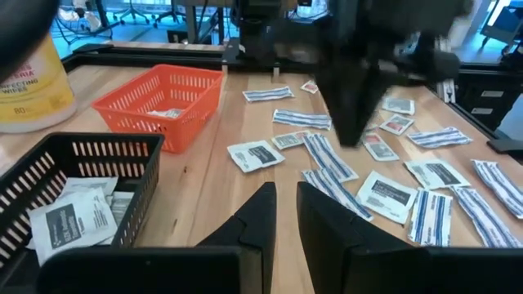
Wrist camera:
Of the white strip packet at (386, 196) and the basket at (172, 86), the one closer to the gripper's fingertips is the white strip packet.
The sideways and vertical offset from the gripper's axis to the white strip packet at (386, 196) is 12.1 cm right and 8.8 cm down.
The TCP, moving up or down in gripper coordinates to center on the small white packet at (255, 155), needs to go 6.4 cm down.
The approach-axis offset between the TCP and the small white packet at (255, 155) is 20.9 cm.
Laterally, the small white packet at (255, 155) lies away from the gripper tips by 2.1 cm left.
